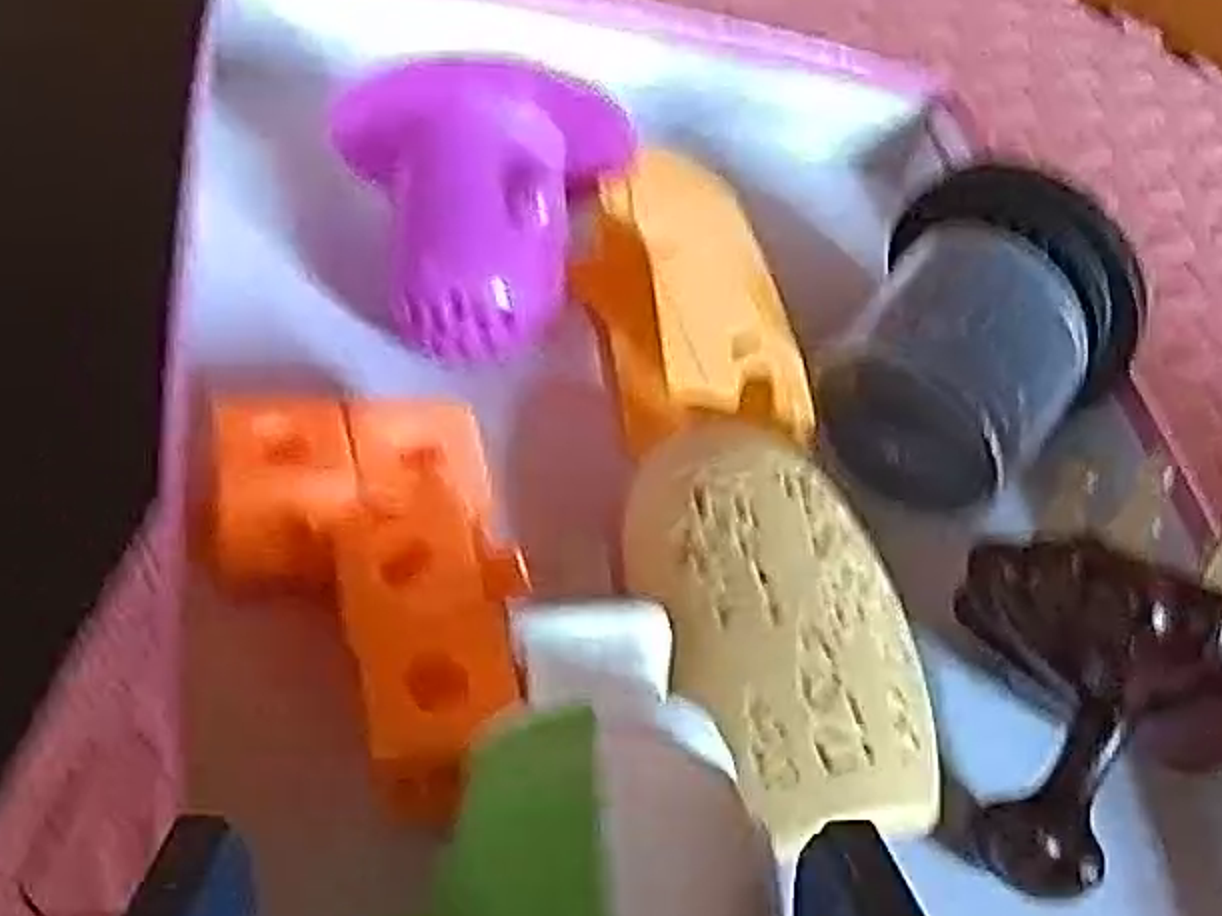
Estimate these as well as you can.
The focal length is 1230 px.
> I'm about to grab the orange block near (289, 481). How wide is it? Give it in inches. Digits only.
0.8
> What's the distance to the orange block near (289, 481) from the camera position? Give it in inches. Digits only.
6.8
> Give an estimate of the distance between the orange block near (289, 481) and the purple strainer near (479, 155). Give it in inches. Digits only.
2.8
